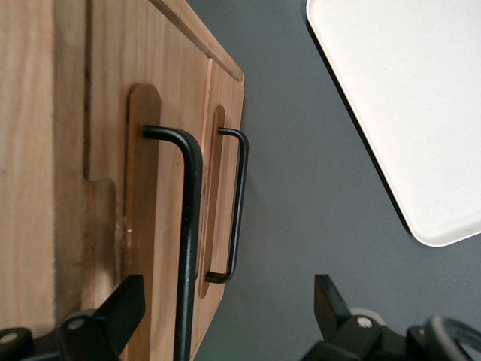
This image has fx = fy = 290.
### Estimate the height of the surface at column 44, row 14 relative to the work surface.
334mm

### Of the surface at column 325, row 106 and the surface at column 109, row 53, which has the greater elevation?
the surface at column 109, row 53

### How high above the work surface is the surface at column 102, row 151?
307mm

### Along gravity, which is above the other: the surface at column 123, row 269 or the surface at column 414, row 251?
the surface at column 123, row 269

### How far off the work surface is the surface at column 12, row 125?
335mm

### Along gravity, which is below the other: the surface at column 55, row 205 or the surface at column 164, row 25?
the surface at column 164, row 25

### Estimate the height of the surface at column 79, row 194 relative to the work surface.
321mm

